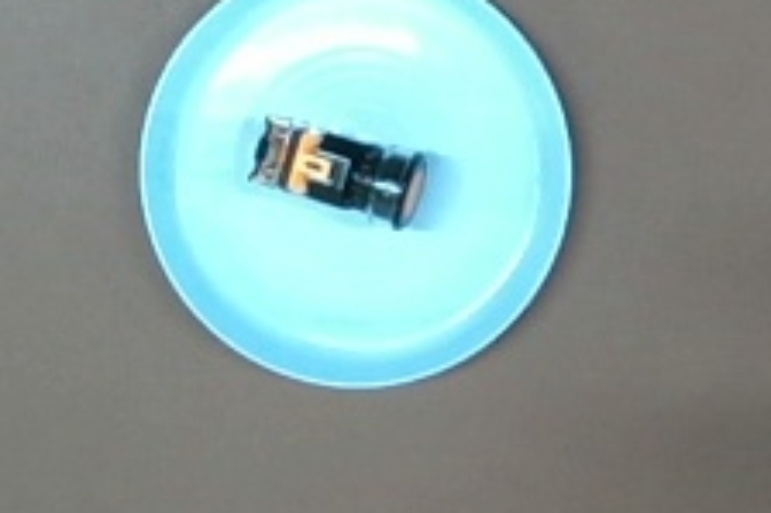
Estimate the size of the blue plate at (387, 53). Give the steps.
Actual size: about 18.4 cm
Opposite edges: (203, 19), (508, 324)
Apparent size = sqrt((508 - 203)^2 + (324 - 19)^2) = 431 px
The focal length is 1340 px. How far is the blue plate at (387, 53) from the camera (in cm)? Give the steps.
Distance = focal length * actual size / apparent size = 1340 * 18.4 / 431 = 57.2 cm
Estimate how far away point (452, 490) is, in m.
0.605
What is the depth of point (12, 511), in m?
0.602
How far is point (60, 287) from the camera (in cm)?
59.3
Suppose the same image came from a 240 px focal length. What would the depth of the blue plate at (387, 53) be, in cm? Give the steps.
Distance = focal length * actual size / apparent size = 240 * 18.4 / 431 = 10.2 cm
